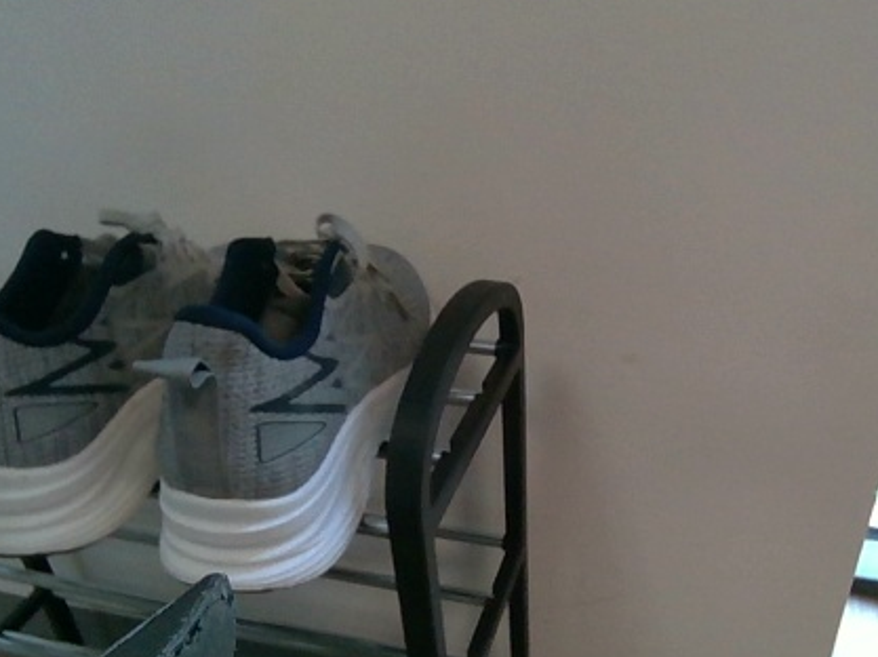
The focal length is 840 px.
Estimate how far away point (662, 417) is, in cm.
55.6
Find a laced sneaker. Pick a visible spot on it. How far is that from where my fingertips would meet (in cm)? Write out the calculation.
Where the fingertips would meet: pixel (580, 604), depth ≈ 10.0 cm
Laced sneaker: pixel (43, 407), depth ≈ 35.2 cm
Forward = object depth - fingertip depth = 35.2 - 10.0 = 25.2 cm
Right of the fingertips ≈ -20.7 cm
Down from the fingertips ≈ -2.6 cm
Total distance = √(forward² + right² + down²) = √(25.2² + (-20.7)² + (-2.6)²) = 32.7 cm
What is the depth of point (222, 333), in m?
0.27
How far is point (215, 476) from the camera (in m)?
0.30
